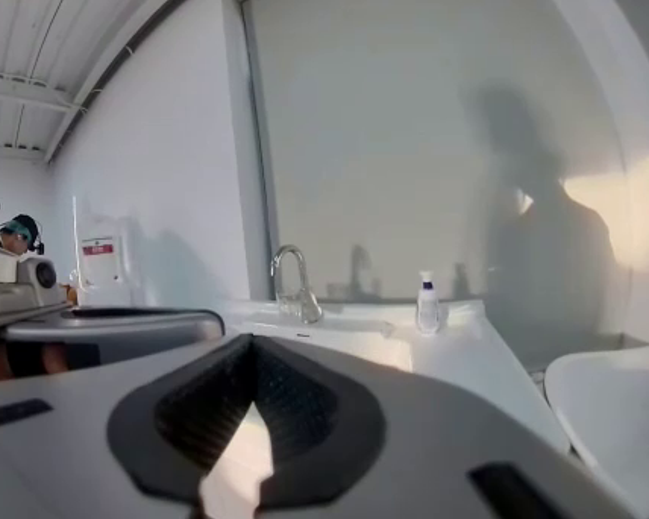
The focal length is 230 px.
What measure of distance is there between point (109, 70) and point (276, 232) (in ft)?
6.599

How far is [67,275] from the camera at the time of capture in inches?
65.32

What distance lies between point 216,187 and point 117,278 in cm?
92.9

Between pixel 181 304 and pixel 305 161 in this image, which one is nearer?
pixel 305 161

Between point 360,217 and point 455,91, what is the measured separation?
56.7cm

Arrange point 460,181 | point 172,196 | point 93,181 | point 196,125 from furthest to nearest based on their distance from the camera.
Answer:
1. point 93,181
2. point 172,196
3. point 196,125
4. point 460,181

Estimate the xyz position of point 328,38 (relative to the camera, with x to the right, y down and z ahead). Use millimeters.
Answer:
(72, -907, 712)

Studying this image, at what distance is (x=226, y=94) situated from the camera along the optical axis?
727 millimetres

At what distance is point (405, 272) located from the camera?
81.2 cm

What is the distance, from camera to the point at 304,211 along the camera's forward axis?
877mm

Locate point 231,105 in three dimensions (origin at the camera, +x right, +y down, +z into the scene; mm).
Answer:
(-351, -618, 733)

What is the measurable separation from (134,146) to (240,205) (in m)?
0.937

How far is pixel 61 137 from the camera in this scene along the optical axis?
1253 mm

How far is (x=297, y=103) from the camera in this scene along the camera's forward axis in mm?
803

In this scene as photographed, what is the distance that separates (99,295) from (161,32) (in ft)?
5.541

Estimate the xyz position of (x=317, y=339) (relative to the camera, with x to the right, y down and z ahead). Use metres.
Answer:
(-0.015, 0.229, 0.659)

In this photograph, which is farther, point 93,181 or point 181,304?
point 93,181

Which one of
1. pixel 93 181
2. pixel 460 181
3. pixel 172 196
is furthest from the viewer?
pixel 93 181

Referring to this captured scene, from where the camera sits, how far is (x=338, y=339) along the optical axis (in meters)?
0.641

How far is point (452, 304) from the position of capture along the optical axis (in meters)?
0.639

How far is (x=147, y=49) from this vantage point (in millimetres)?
802

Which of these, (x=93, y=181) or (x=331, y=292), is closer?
(x=331, y=292)

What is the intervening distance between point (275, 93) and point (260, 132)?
0.628 feet
